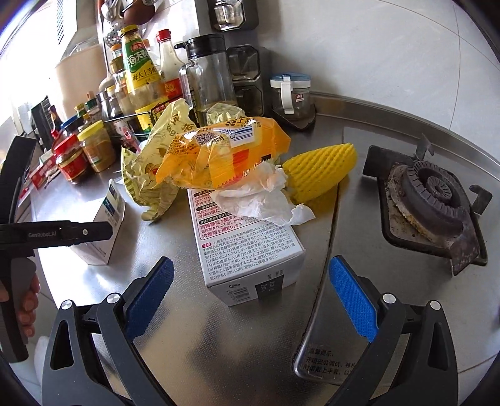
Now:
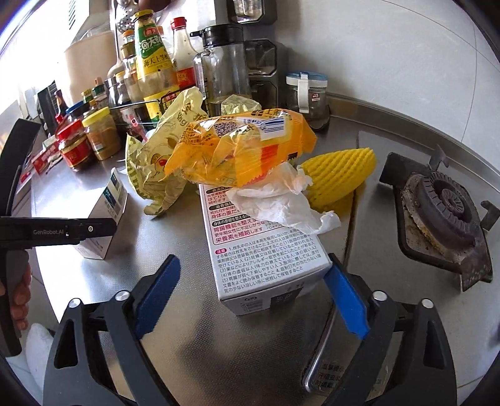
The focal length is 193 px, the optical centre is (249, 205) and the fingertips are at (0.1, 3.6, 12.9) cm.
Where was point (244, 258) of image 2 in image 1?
[227, 249]
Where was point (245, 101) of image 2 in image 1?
[229, 108]
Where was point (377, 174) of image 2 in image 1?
[360, 167]
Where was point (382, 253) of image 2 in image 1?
[366, 243]
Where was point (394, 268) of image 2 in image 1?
[380, 257]
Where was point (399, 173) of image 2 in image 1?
[381, 165]
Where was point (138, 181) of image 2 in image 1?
[134, 190]
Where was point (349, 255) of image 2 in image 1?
[332, 246]
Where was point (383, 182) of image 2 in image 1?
[367, 174]
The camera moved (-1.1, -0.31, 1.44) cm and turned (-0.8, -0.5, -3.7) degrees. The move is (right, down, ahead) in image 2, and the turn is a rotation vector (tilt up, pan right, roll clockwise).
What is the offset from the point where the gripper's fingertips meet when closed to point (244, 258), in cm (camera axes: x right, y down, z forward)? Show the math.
Match in image 1: (227, 249)
Lens distortion: too large to triangulate
Depth ≈ 9.2 cm
Right of the camera = (x - centre x) * depth / focal length = (244 - 249) * 9.2 / 193 = -0.2 cm
Down from the camera = (y - centre y) * depth / focal length = (258 - 205) * 9.2 / 193 = 2.5 cm
Offset = (right, down, depth) - fingertips = (-0.2, 2.5, 9.2) - (0.1, 3.6, 12.9) = (-0.3, -1.1, -3.7) cm
If I closed now, would that point be between the fingertips? no
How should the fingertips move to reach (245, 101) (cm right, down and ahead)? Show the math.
Match in image 1: (229, 108)
Lens distortion: too large to triangulate
Depth ≈ 20.7 cm
Right of the camera ≈ -0.5 cm
Down from the camera ≈ -12.4 cm
Offset = (right, down, depth) - fingertips = (-0.5, -12.4, 20.7) - (0.1, 3.6, 12.9) = (-0.6, -16.0, 7.8) cm
If I closed now, would that point be between the fingertips? no
